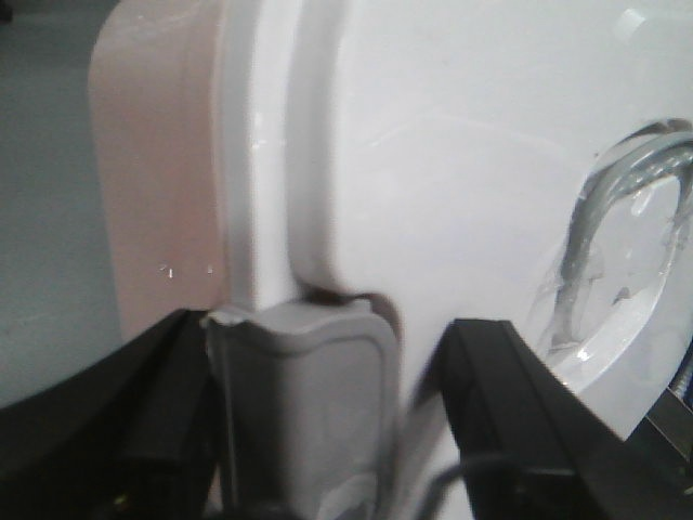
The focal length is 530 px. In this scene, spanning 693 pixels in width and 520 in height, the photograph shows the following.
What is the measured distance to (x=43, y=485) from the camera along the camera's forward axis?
61 mm

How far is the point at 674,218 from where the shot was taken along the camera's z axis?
0.751 feet

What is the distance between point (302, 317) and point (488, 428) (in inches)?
1.32

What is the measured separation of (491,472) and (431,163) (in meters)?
0.054

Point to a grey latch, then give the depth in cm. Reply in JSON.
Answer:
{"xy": [298, 368], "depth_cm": 8.7}

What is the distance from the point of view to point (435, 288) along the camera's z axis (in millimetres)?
112

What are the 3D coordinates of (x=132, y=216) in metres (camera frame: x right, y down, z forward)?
(-0.046, -0.004, 0.123)

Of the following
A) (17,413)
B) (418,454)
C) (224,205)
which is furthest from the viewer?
(418,454)

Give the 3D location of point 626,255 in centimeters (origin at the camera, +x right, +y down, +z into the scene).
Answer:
(10.7, 0.7, 19.6)

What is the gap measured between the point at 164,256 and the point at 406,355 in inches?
2.22

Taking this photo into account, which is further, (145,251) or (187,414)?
(145,251)

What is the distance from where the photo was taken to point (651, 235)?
0.215 metres

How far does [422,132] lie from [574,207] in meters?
0.069

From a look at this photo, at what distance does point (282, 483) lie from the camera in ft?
0.323

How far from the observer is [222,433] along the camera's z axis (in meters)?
0.098

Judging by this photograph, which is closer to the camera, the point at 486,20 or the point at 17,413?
the point at 17,413

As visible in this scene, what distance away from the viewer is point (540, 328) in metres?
0.176

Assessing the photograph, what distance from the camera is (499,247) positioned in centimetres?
11.3
